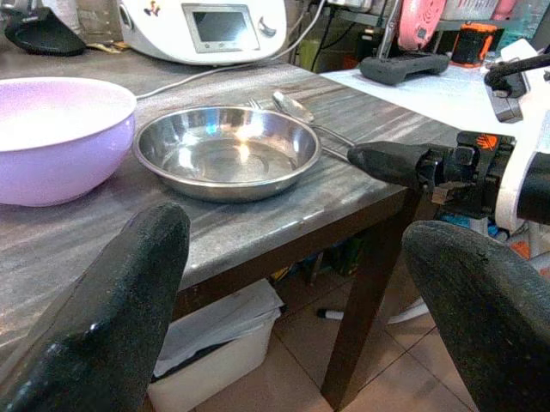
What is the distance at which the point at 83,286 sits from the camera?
63 millimetres

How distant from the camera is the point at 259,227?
0.26m

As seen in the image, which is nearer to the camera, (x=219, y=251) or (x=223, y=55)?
(x=219, y=251)

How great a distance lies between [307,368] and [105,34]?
0.90 meters

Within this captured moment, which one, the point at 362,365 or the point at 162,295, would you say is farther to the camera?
the point at 362,365

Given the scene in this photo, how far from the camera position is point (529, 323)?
0.196 feet

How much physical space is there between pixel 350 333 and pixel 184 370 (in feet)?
1.11

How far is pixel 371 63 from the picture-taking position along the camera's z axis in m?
0.65

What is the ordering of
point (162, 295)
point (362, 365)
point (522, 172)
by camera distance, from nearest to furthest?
1. point (162, 295)
2. point (522, 172)
3. point (362, 365)

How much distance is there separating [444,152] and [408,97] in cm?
38.7

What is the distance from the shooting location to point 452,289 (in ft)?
0.26

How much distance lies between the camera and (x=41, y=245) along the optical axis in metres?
0.22

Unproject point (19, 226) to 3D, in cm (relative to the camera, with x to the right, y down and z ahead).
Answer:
(-17.8, 1.4, 23.6)

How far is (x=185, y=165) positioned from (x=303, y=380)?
771 mm

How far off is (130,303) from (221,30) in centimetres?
61.4

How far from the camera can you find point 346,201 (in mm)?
292

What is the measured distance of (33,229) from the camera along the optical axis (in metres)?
0.23

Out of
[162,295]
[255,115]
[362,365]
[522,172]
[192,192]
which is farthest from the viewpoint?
[362,365]

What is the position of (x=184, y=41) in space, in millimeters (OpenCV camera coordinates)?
(-151, -262, 550)

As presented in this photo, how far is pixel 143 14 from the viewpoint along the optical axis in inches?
20.74

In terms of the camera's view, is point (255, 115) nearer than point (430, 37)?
Yes

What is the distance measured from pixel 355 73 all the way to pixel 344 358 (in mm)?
585

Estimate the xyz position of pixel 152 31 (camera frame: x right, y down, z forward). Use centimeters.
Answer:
(-19.4, -26.8, 52.9)
